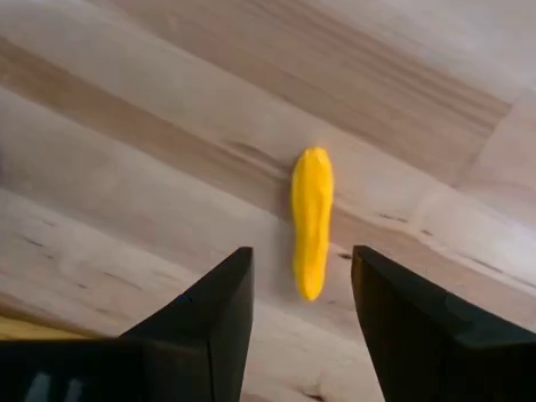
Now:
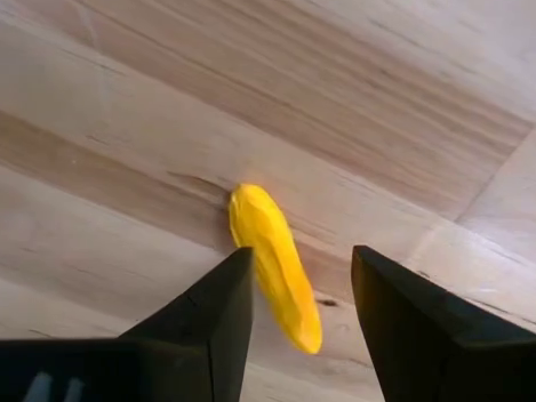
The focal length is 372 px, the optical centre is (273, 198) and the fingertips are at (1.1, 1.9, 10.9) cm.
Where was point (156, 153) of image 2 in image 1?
[219, 126]
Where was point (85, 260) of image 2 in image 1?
[156, 213]
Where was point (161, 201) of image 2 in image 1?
[221, 165]
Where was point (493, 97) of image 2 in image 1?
[476, 83]
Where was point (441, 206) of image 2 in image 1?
[439, 172]
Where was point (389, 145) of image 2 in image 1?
[394, 121]
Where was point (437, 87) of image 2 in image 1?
[430, 74]
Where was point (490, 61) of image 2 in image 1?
[468, 52]
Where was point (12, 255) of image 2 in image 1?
[99, 206]
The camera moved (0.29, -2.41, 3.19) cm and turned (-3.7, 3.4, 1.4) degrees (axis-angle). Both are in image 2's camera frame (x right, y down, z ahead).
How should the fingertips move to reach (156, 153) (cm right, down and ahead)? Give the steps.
Same point in image 1: (219, 126)
Lens distortion: small
Without the rotation = (219, 126) rotated by (3.7, -3.4, -1.4) degrees = (193, 101)
Parallax in y = 101 − 153 = -52 px
Pixels from centre = 101 − 198 = -97 px
Depth = (focal length × move down − pixels from centre × move ahead) / parallax = (372 × (-2.41) − (-97) × 3.19) / (-52) = (-896.52 − (-309.43)) / (-52) = -587.09 / (-52) = 11.3 cm
Right of the camera = (x − centre x) × depth / focal length = (156 − 273) × 11.3 / 372 = -3.6 cm
Down from the camera = (y − centre y) × depth / focal length = (153 − 198) × 11.3 / 372 = -1.4 cm
Offset = (right, down, depth) − fingertips = (-3.6, -1.4, 11.3) − (1.1, 1.9, 10.9) = (-4.7, -3.3, 0.4) cm
Between the fingers? no
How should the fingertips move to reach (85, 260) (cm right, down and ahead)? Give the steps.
Same point in image 1: (156, 213)
Lens distortion: small
Without the rotation = (156, 213) rotated by (3.7, -3.4, -1.4) degrees = (131, 192)
Parallax in y = 192 − 260 = -68 px
Pixels from centre = 192 − 198 = -6 px
Depth = (focal length × move down − pixels from centre × move ahead) / parallax = (372 × (-2.41) − (-6) × 3.19) / (-68) = (-896.52 − (-19.14)) / (-68) = -877.38 / (-68) = 12.9 cm
Right of the camera = (x − centre x) × depth / focal length = (85 − 273) × 12.9 / 372 = -6.5 cm
Down from the camera = (y − centre y) × depth / focal length = (260 − 198) × 12.9 / 372 = 2.2 cm
Offset = (right, down, depth) − fingertips = (-6.5, 2.2, 12.9) − (1.1, 1.9, 10.9) = (-7.6, 0.3, 2.0) cm
Between the fingers? no
